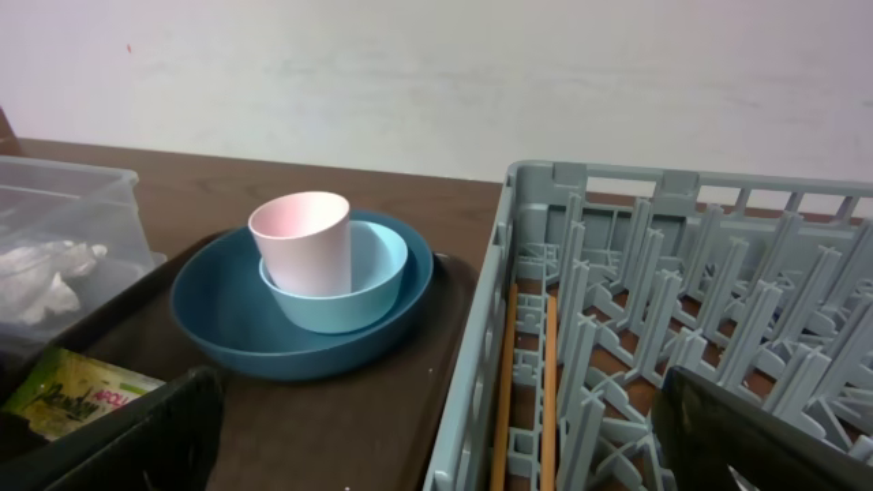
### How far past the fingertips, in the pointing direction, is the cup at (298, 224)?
25.8 centimeters

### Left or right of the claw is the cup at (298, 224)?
left

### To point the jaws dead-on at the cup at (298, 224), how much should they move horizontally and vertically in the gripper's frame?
11.0 centimeters left, 6.3 centimeters down

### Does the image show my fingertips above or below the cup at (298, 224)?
below

